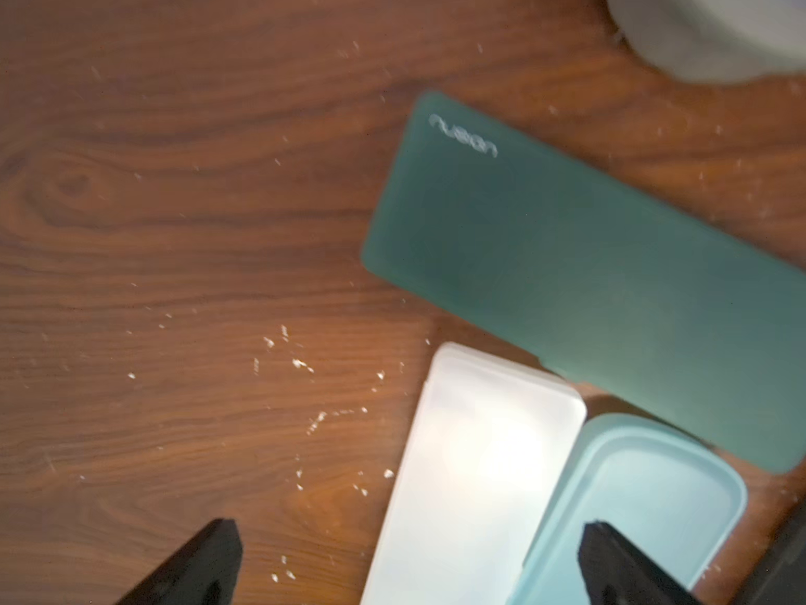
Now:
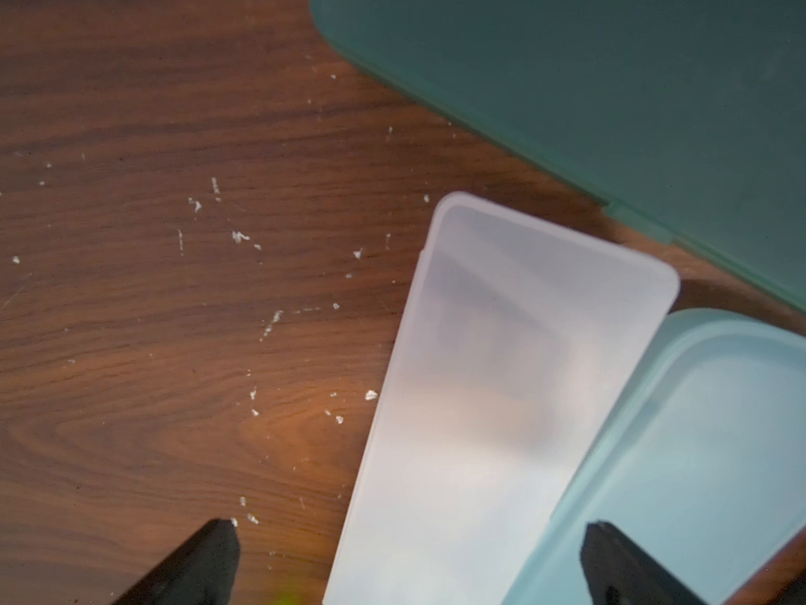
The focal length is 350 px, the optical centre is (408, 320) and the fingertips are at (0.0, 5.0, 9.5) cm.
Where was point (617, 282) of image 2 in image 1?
[548, 404]
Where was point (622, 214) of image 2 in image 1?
[548, 364]
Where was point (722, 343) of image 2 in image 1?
[625, 442]
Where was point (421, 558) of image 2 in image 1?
[427, 603]
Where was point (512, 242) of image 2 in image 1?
[483, 378]
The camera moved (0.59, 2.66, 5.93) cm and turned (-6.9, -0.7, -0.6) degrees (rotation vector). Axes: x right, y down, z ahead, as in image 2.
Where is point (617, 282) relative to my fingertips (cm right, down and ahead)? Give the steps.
In image 1: (548, 404)
Lens distortion: small, but non-square pixels can throw off triangulation
Depth by eye ≈ 9.8 cm
Right of the camera = (x - centre x) × depth / focal length = (617 - 408) × 9.8 / 350 = 5.9 cm
Down from the camera = (y - centre y) × depth / focal length = (282 - 320) × 9.8 / 350 = -1.1 cm
Offset = (right, down, depth) - fingertips = (5.9, -1.1, 9.8) - (0.0, 5.0, 9.5) = (5.9, -6.1, 0.3) cm
Is that point where the fingertips would close? no
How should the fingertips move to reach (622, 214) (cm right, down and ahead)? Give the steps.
In image 1: (548, 364)
Lens distortion: small, but non-square pixels can throw off triangulation
Depth by eye ≈ 9.3 cm
Right of the camera = (x - centre x) × depth / focal length = (622 - 408) × 9.3 / 350 = 5.7 cm
Down from the camera = (y - centre y) × depth / focal length = (214 - 320) × 9.3 / 350 = -2.8 cm
Offset = (right, down, depth) - fingertips = (5.7, -2.8, 9.3) - (0.0, 5.0, 9.5) = (5.7, -7.8, -0.2) cm
Is that point where the fingertips would close? no
